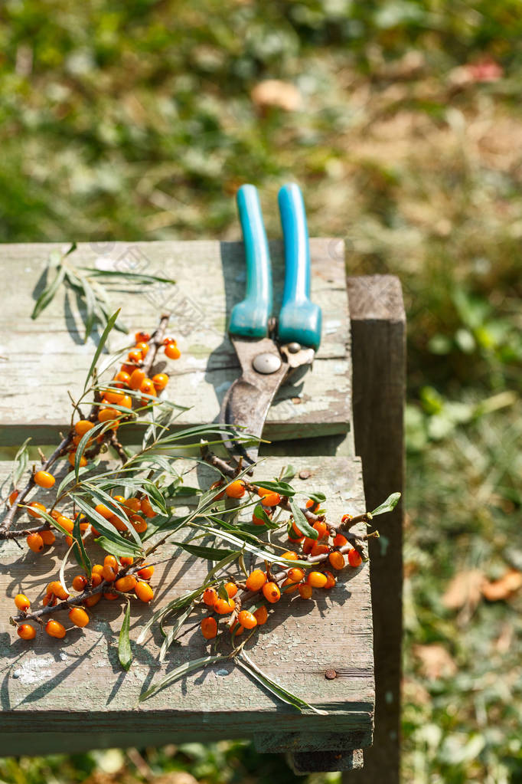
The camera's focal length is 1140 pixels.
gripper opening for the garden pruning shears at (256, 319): 0.052 metres.
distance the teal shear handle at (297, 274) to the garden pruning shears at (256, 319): 0.046 metres.
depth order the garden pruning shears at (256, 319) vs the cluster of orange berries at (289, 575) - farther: The garden pruning shears.
